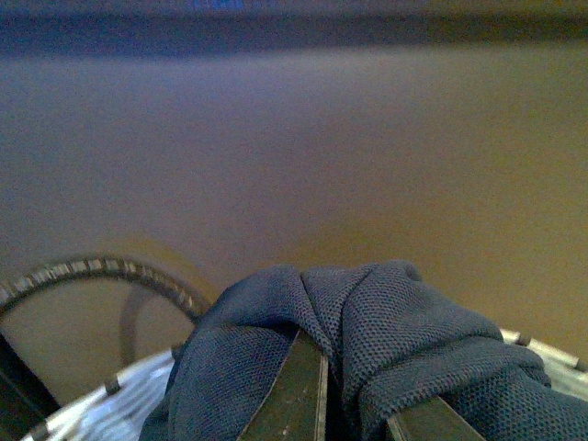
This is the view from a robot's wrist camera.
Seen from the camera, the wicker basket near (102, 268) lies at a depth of 25.5cm.
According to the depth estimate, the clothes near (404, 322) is 8.1cm from the camera.
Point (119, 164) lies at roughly 21.0cm from the camera.
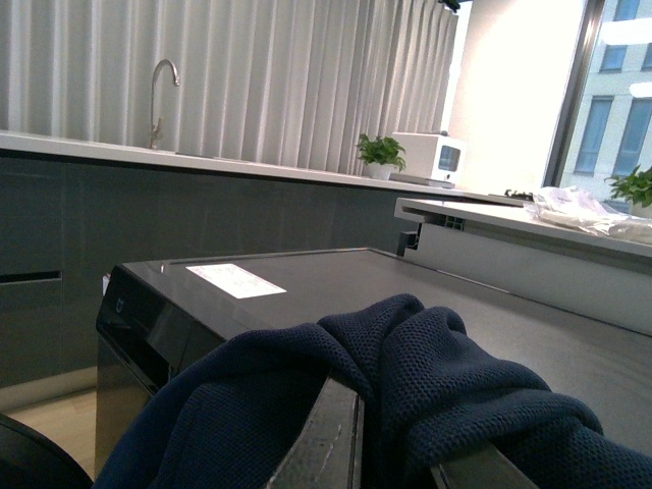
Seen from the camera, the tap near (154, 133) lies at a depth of 177.6cm.
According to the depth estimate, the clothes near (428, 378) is 7.5cm from the camera.
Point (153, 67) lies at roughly 174.7cm from the camera.
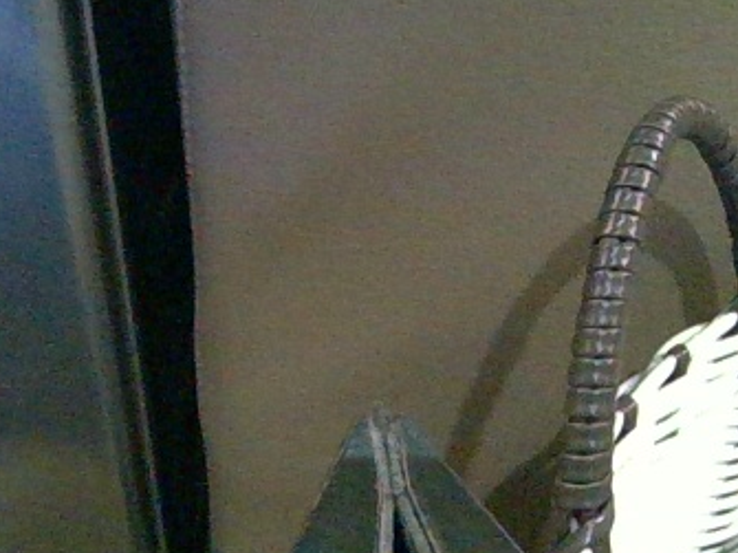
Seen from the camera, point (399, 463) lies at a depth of 9.0cm.
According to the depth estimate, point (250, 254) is 33.3cm from the camera.
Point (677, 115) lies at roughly 23.6cm from the camera.
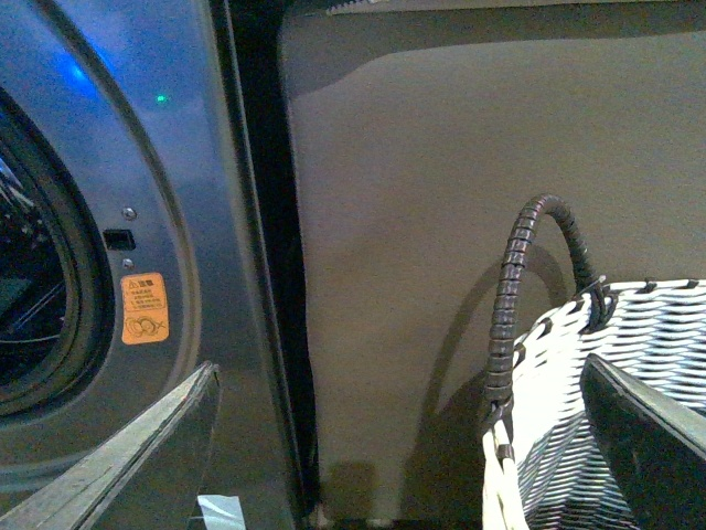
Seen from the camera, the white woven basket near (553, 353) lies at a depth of 28.2cm.
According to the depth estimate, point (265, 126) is 28.6cm from the camera.
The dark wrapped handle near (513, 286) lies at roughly 20.3cm from the camera.
